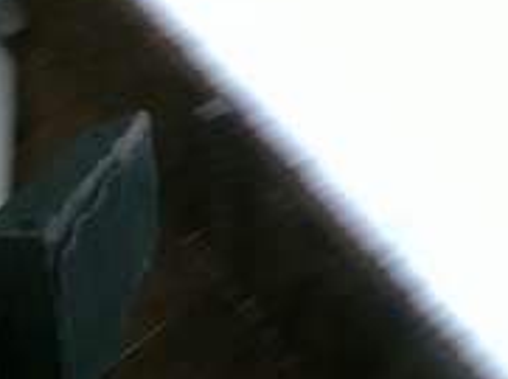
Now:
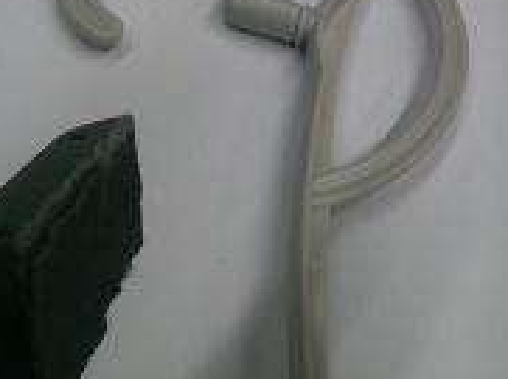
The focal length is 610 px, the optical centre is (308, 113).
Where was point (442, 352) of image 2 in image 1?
out of view
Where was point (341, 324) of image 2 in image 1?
out of view
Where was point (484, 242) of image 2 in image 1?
out of view
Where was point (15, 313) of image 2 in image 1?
on the gripper
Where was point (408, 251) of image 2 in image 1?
out of view
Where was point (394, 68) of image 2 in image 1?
out of view
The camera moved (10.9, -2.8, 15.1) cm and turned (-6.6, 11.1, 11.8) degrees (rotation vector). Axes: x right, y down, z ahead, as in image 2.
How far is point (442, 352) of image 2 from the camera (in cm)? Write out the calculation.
Match in image 1: out of view, so can't triangulate
Depth by eye: about 15.8 cm
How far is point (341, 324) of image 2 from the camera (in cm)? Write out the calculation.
Match in image 1: out of view, so can't triangulate
Depth by eye: about 15.7 cm
